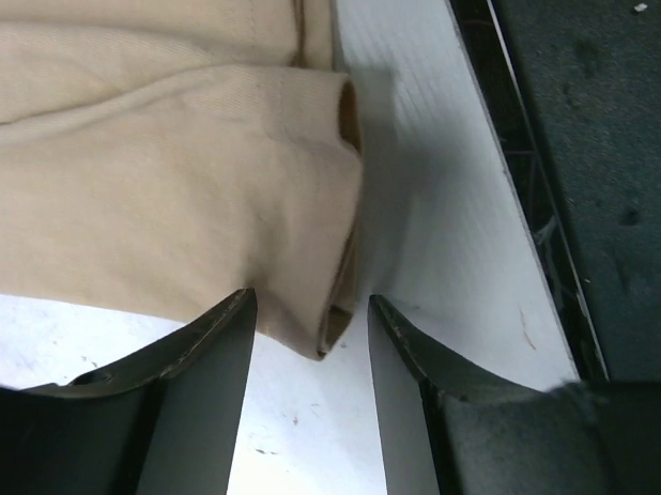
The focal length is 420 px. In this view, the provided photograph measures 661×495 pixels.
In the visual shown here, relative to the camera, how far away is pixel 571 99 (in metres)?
0.11

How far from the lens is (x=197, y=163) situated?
148mm

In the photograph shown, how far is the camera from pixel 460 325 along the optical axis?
0.14m

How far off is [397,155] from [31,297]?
0.631 feet

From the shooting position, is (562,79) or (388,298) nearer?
(562,79)

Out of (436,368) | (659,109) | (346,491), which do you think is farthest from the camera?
(346,491)

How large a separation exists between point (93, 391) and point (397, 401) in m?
0.06

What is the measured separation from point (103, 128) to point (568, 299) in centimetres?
16.9

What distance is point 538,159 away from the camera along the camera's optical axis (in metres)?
0.12

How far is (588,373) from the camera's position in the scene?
135 millimetres

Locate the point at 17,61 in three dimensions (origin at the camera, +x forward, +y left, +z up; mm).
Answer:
(153, 116, 69)

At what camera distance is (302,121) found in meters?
0.12

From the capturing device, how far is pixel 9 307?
217mm

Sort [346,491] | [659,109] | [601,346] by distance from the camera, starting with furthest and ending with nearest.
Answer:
[346,491] → [601,346] → [659,109]

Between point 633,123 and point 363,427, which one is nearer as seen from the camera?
point 633,123

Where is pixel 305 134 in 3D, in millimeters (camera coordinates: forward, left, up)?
(125, 7, 34)

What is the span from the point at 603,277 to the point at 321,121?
0.09 m

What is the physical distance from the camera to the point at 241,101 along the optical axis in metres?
0.13

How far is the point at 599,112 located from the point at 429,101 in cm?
4.3

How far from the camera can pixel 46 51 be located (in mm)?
147

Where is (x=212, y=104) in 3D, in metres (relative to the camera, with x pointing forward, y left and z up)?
(0.133, 0.037, 0.045)

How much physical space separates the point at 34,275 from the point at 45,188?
0.157ft

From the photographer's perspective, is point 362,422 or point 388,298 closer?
point 388,298
